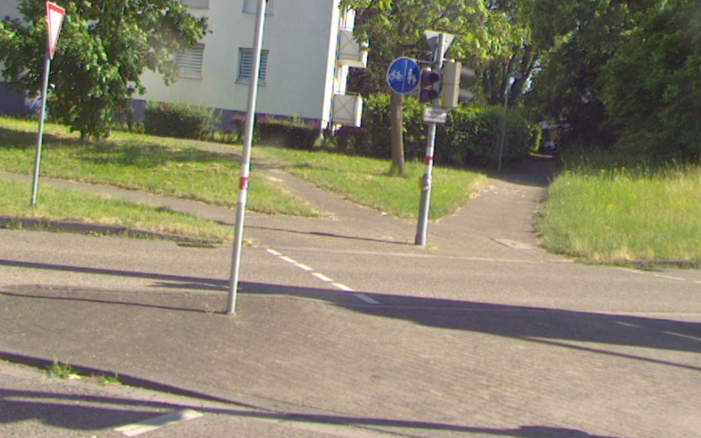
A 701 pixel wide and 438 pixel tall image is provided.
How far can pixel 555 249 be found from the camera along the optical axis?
1569 centimetres

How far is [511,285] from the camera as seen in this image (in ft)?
35.1

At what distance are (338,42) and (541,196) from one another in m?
15.8

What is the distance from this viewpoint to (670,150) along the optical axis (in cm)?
3016

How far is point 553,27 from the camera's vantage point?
154 feet

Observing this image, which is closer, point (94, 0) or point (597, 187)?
point (94, 0)

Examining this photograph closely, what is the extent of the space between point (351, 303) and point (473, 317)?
1.19 metres

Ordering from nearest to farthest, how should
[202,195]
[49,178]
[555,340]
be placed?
[555,340] < [202,195] < [49,178]

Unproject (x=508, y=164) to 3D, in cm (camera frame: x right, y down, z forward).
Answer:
(679, -224, 3554)

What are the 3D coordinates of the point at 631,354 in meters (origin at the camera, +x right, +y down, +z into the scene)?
(2.42, 1.12, 7.20)

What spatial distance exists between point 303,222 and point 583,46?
123ft

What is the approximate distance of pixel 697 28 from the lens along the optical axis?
2908cm

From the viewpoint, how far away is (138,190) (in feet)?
58.2

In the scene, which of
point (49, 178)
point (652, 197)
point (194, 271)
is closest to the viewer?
point (194, 271)

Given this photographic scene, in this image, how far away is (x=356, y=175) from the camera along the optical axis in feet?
73.4

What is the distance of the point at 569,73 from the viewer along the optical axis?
47.3 meters

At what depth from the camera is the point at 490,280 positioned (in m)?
11.0

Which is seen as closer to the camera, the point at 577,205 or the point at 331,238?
the point at 331,238

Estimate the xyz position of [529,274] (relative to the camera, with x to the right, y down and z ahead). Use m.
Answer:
(2.61, 0.77, 12.14)

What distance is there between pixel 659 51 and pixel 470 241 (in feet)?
62.8

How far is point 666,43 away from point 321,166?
1476 cm

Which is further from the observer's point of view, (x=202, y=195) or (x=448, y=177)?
(x=448, y=177)

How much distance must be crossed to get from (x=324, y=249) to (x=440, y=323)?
5321 mm
